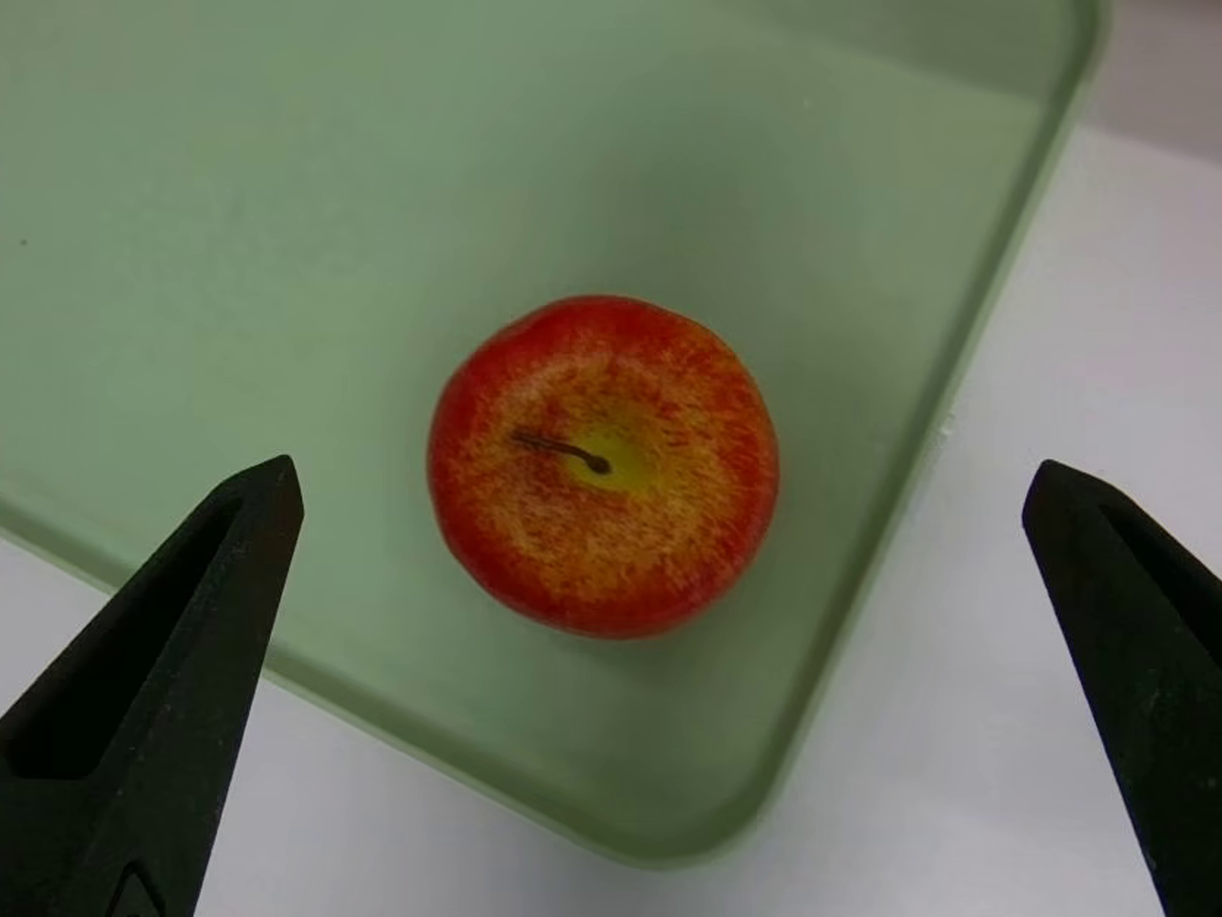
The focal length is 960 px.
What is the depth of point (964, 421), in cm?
24.7
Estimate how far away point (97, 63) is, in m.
0.315
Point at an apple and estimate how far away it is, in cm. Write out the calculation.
Pixel: (605, 442)
Endpoints: (442, 396), (763, 533)
Apparent span = sqrt((763 - 442)^2 + (533 - 396)^2) = 349 px
True span ≈ 7.3 cm
Depth = focal length * true span / apparent span = 960 * 7.3 / 349 = 20.1 cm
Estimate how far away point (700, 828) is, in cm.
24.8
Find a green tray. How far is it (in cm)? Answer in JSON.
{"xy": [162, 229], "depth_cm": 30.3}
